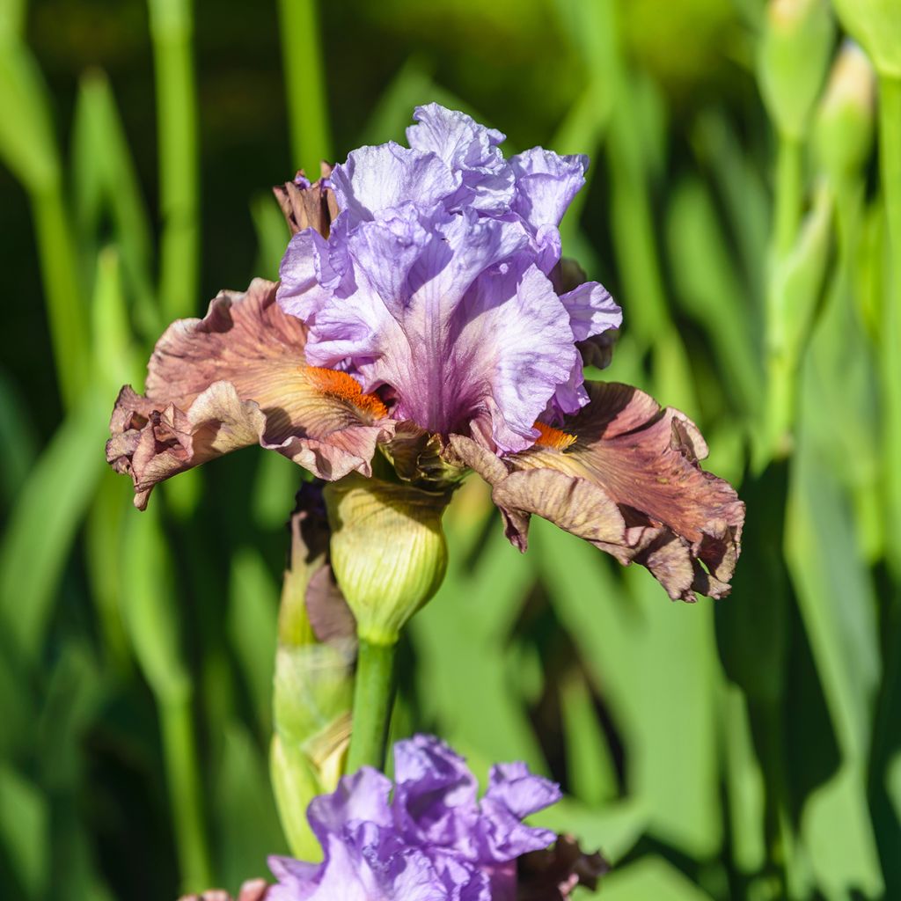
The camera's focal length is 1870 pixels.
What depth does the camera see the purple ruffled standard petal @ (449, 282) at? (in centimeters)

About 35.1 centimeters.

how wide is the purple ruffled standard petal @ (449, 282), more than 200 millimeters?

Nope.

